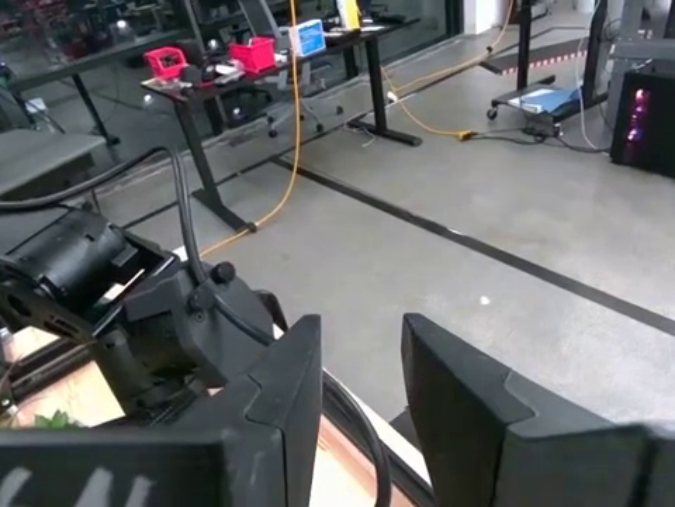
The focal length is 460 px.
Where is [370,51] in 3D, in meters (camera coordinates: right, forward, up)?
(0.212, 2.983, 1.320)

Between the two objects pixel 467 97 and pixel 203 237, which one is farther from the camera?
pixel 467 97

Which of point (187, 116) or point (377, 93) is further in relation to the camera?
point (377, 93)

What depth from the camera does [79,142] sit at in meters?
1.140

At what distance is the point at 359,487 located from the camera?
0.462 meters

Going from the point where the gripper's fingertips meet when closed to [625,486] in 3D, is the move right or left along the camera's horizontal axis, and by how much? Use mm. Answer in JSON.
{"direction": "right", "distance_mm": 17}

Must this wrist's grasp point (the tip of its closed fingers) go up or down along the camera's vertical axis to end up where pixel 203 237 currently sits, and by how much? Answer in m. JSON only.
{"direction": "up", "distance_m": 0.114}

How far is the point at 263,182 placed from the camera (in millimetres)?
3137

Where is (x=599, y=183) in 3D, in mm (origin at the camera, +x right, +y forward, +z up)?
(1398, 2467, 372)

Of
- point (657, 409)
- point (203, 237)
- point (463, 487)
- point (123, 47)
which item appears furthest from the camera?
point (123, 47)

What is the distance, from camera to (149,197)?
323.4cm

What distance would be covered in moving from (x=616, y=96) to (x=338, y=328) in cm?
207.6

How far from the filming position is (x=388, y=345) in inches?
69.62

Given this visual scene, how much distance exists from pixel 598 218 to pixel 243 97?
3.101 m

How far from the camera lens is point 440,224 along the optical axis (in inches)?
94.23

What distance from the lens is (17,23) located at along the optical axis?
300.4 cm

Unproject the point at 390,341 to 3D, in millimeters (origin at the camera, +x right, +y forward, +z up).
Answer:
(203, 1789, -343)

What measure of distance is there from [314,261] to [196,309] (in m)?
2.026

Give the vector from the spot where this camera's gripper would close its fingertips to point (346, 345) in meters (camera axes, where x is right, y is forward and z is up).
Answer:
(0.027, 1.694, -0.344)

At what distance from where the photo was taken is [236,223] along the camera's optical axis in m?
2.692

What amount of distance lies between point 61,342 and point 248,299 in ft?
1.770

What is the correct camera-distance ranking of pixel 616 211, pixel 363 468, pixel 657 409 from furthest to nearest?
pixel 616 211 → pixel 657 409 → pixel 363 468

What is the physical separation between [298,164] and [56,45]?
1.914m

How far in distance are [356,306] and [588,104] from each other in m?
2.295

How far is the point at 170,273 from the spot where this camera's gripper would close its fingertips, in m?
0.201

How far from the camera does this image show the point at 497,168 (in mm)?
2774

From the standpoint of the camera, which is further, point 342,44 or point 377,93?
point 377,93
